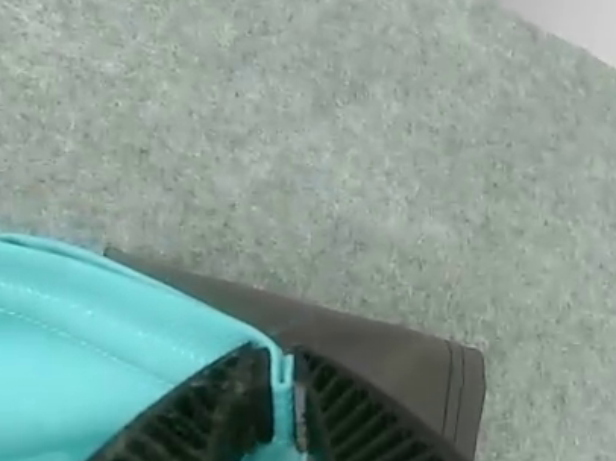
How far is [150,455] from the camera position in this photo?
0.329ft

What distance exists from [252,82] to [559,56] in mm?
193

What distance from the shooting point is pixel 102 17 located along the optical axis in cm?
30.2

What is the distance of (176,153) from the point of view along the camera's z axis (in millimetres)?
302

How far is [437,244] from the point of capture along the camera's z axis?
34.4 cm

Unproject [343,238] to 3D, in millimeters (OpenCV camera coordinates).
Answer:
(17, 4, 324)

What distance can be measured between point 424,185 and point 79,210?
166 millimetres

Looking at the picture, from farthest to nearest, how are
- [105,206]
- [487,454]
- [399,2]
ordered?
[399,2] → [487,454] → [105,206]

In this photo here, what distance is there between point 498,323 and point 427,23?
163mm

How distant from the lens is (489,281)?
0.352 m

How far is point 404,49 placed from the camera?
0.363m

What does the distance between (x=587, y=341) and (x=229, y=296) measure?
0.207m

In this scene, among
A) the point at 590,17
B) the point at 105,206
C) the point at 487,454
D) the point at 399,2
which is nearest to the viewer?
the point at 105,206

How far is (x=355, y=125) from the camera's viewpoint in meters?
0.341

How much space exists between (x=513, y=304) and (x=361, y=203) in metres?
0.098

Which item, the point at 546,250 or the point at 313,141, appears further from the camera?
the point at 546,250

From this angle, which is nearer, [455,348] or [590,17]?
[455,348]

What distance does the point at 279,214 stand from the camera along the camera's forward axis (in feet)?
1.029

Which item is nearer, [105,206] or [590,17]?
[105,206]

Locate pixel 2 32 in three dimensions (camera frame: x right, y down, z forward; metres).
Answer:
(-0.122, -0.079, 0.284)

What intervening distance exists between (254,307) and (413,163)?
0.121m

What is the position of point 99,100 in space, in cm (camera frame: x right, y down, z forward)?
(-8.7, -5.4, 29.3)

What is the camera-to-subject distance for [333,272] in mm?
318
